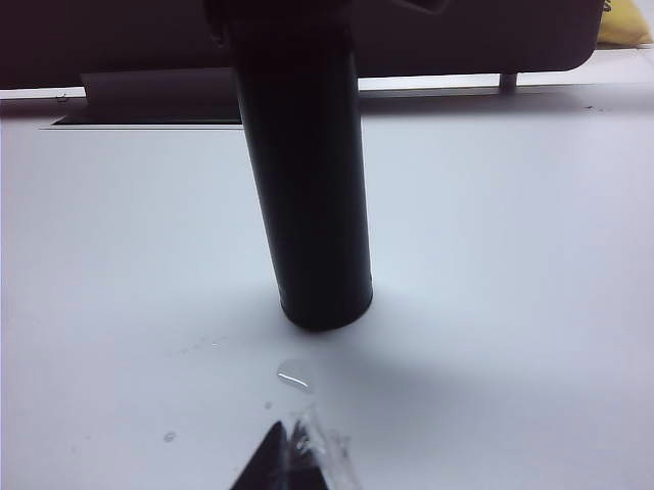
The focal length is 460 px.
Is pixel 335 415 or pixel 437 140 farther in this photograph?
pixel 437 140

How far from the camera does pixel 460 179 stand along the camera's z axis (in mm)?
452

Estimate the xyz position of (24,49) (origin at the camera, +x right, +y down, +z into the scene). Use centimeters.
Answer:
(-53.8, -33.9, 80.9)

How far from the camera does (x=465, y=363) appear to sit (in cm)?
26.7

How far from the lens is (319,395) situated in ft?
0.852

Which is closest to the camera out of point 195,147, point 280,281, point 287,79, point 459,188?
point 287,79

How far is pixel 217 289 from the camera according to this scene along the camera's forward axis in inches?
13.76

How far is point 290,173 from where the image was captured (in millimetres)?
244

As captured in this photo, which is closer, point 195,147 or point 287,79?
point 287,79

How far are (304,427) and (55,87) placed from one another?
86.1 cm

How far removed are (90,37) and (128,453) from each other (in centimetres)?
74.4

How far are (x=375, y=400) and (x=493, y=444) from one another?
0.203ft

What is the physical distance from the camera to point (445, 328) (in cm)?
29.2

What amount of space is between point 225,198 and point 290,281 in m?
0.213

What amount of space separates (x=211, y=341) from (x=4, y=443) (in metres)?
0.122

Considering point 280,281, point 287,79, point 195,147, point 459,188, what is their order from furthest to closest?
point 195,147 > point 459,188 > point 280,281 > point 287,79

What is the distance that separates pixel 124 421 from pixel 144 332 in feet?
0.234

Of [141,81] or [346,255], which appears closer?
[346,255]

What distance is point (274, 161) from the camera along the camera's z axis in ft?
0.796

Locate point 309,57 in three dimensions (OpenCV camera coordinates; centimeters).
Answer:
(-1.1, -8.5, 21.3)

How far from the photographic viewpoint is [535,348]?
27.1 centimetres

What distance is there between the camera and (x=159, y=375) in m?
0.285

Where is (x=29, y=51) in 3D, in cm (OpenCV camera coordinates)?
(-52.9, -33.5, 80.8)
